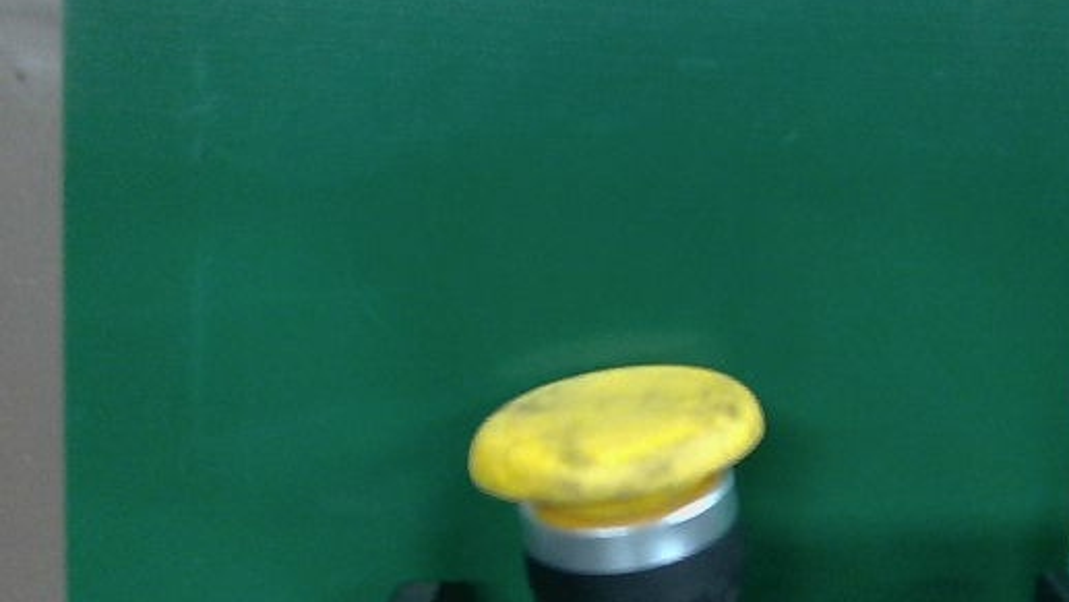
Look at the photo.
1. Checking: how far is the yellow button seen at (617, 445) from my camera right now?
approx. 121 mm
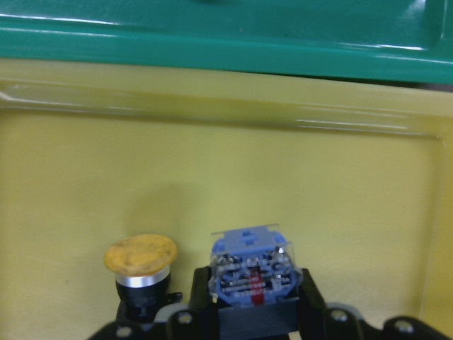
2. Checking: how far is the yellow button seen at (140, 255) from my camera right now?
approx. 179 mm
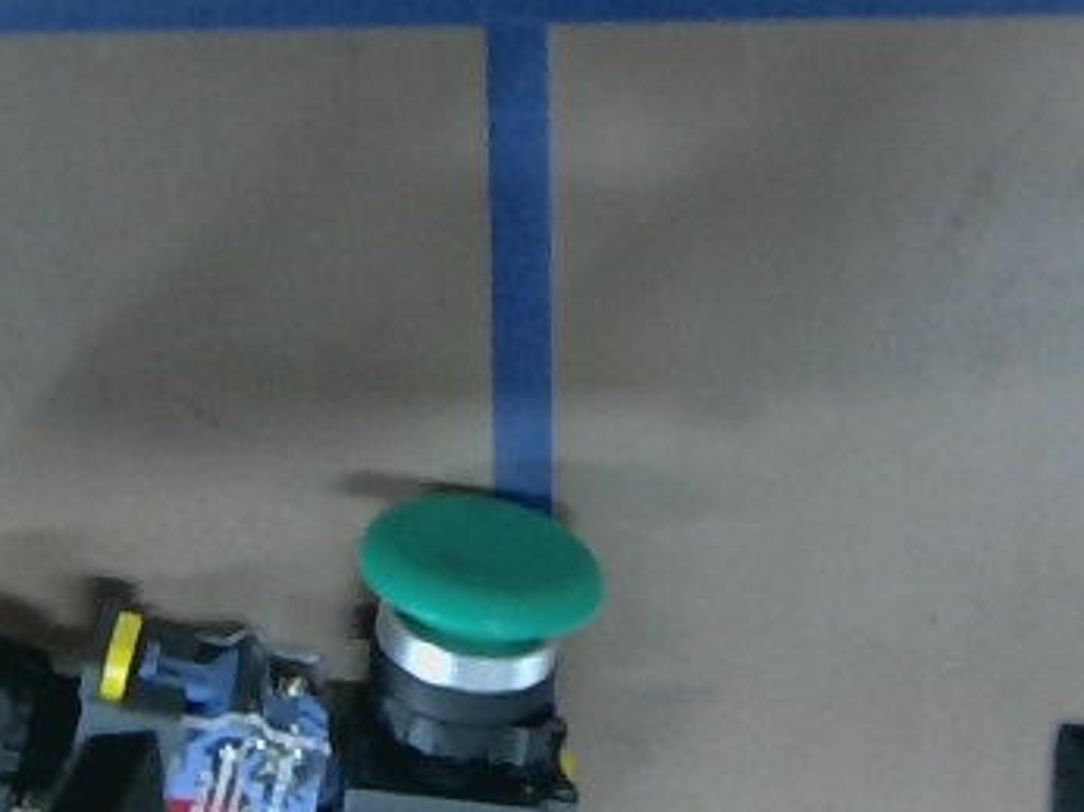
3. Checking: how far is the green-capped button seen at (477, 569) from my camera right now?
approx. 218 mm
